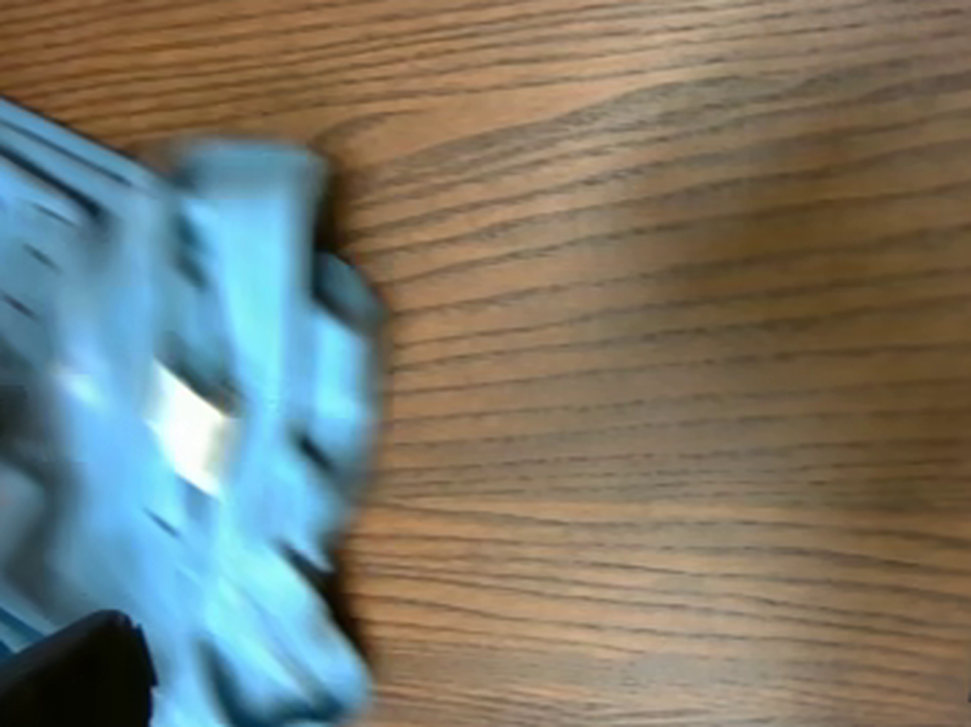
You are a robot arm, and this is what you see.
1. In this wrist-cam shot, is the cloth at 86,310 right of the fingers?
No.
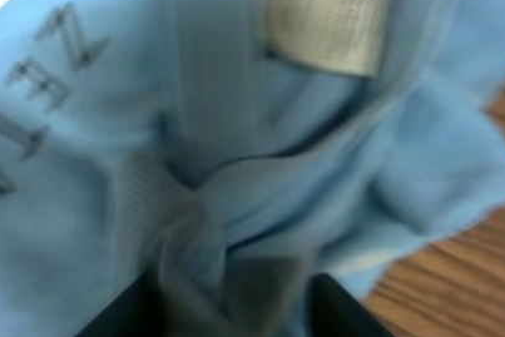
2. In this wrist-cam shot, is the cloth at 83,142 right of the fingers?
No.
